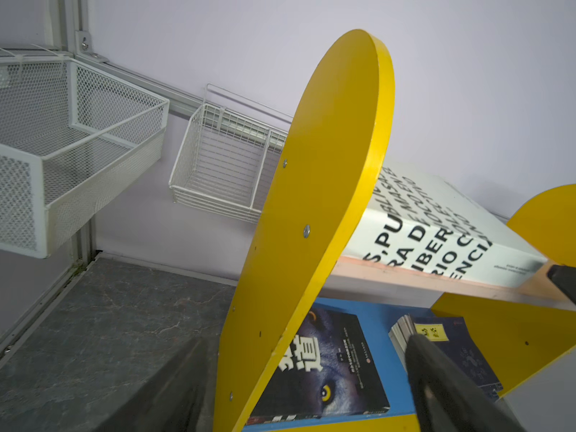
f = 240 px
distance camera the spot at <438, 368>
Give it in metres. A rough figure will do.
0.07

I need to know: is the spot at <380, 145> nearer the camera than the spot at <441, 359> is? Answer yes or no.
no

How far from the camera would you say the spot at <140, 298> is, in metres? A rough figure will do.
0.54

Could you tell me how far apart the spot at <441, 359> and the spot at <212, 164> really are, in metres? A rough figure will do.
0.50

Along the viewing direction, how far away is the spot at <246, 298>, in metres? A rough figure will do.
0.35

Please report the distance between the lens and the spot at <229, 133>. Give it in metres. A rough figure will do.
0.46

